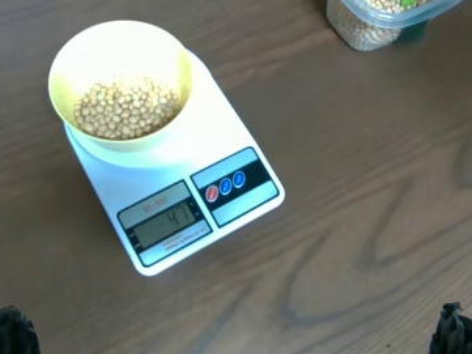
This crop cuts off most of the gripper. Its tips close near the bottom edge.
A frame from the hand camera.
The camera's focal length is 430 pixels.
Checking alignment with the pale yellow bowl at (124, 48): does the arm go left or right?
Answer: left
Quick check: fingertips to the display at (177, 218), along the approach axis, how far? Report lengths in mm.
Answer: 253 millimetres
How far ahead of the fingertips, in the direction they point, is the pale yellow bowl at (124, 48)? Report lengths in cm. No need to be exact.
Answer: 33 centimetres
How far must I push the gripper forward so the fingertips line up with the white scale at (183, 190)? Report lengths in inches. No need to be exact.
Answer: 11 inches
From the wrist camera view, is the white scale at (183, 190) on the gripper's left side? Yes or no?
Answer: yes
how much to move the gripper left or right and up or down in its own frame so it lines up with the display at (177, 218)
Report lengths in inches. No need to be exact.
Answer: 2 inches left and 5 inches down
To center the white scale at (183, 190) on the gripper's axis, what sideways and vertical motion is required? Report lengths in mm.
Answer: 48 millimetres left and 96 millimetres down
